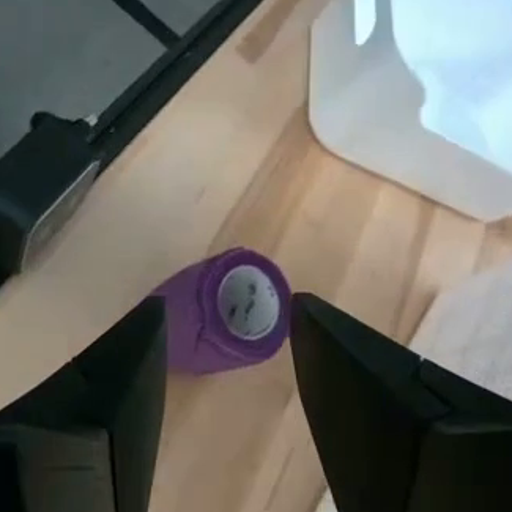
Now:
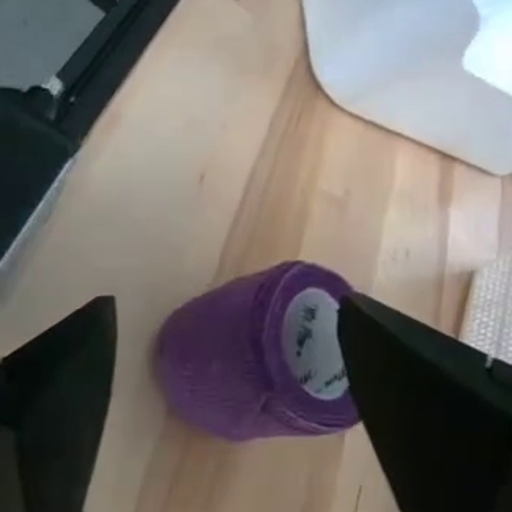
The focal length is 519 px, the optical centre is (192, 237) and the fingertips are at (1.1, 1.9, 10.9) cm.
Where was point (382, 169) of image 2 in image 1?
[362, 204]
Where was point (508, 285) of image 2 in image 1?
[466, 307]
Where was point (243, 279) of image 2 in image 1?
[207, 260]
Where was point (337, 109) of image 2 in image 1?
[328, 154]
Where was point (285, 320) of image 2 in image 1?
[223, 283]
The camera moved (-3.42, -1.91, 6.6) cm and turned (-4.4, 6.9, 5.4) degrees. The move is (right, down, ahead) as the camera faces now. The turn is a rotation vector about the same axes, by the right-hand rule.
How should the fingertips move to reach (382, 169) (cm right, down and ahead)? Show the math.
Match in image 1: (362, 204)
Lens distortion: small
With the camera's turn undone = (362, 204) rotated by (4.4, -6.9, -5.4) degrees = (291, 153)
Shift in x = 291 - 382 = -91 px
Pixels from centre = 291 - 192 = 99 px
Depth = (focal length × move right - pixels from centre × move ahead) / shift = (519 × (-3.42) - 99 × 6.6) / (-91) = (-1774.98 - 653.4) / (-91) = -2428.38 / (-91) = 26.7 cm
Right of the camera = (x - centre x) × depth / focal length = (382 - 192) × 26.7 / 519 = 9.8 cm
Down from the camera = (y - centre y) × depth / focal length = (169 - 237) × 26.7 / 519 = -3.5 cm
Offset = (right, down, depth) - fingertips = (9.8, -3.5, 26.7) - (1.1, 1.9, 10.9) = (8.7, -5.4, 15.8) cm
Between the fingers? no
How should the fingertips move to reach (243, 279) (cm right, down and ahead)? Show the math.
Match in image 1: (207, 260)
Lens distortion: small
With the camera's turn undone = (207, 260) rotated by (4.4, -6.9, -5.4) degrees = (145, 222)
Shift in x = 145 - 243 = -98 px
Pixels from centre = 145 - 192 = -47 px
Depth = (focal length × move right - pixels from centre × move ahead) / shift = (519 × (-3.42) - (-47) × 6.6) / (-98) = (-1774.98 - (-310.2)) / (-98) = -1464.78 / (-98) = 14.9 cm
Right of the camera = (x - centre x) × depth / focal length = (243 - 192) × 14.9 / 519 = 1.5 cm
Down from the camera = (y - centre y) × depth / focal length = (279 - 237) × 14.9 / 519 = 1.2 cm
Offset = (right, down, depth) - fingertips = (1.5, 1.2, 14.9) - (1.1, 1.9, 10.9) = (0.4, -0.7, 4.0) cm
Between the fingers? no
